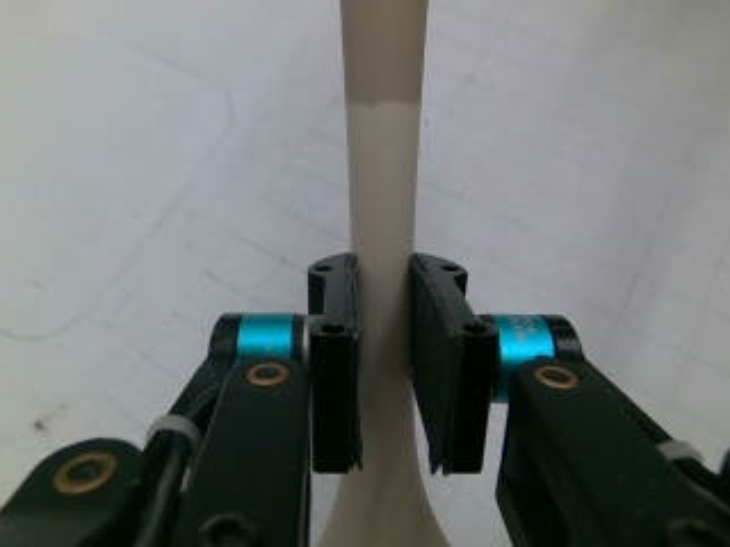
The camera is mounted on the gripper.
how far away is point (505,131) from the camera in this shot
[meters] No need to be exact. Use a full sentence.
Measured from the camera, point (505,131) is 0.22 m away.

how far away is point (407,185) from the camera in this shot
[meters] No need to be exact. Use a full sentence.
Measured from the camera, point (407,185) is 0.09 m away.

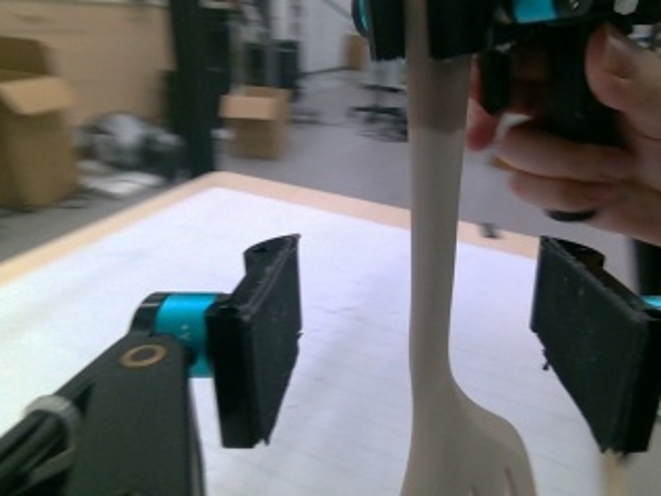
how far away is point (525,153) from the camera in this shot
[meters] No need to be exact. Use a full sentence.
Measured from the camera, point (525,153) is 0.19 m away.

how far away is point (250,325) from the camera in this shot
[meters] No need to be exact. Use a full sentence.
Measured from the camera, point (250,325) is 0.07 m away.

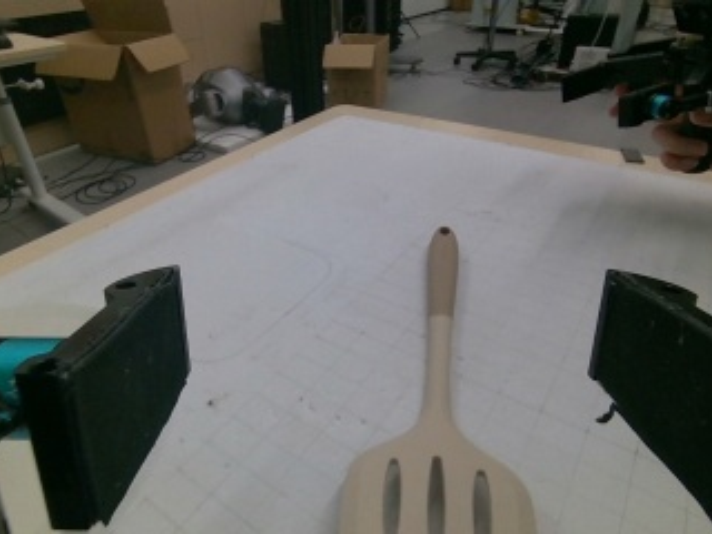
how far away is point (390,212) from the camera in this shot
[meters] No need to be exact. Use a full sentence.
Measured from the camera, point (390,212) is 0.47 m away.

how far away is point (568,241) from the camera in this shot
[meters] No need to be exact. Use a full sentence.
Measured from the camera, point (568,241) is 0.42 m away.

